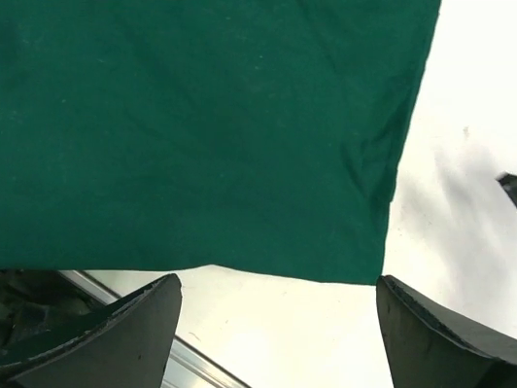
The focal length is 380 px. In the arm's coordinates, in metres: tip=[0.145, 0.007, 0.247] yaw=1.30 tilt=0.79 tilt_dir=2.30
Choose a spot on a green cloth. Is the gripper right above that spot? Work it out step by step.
Green cloth: at (165, 134)
Going straight down, the gripper lands at: (185, 213)
Error right in the image: about -0.010 m
Error up in the image: about 0.057 m
Image right, in the arm's axes = (cos(yaw), sin(yaw)) = (cos(1.30), sin(1.30)) = (0.267, 0.964)
Image up, in the arm's axes = (-sin(yaw), cos(yaw)) = (-0.964, 0.267)
Move = error right * image right + error up * image up = -0.010 * (0.267, 0.964) + 0.057 * (-0.964, 0.267) = (-0.058, 0.006) m
Target = tip + move = (0.145, 0.007) + (-0.058, 0.006) = (0.087, 0.013) m
Length of the move = sqrt((-0.058)^2 + 0.006^2) = 0.058 m
Lined up (within 0.02 m)? 0.058 >= 0.02, so no
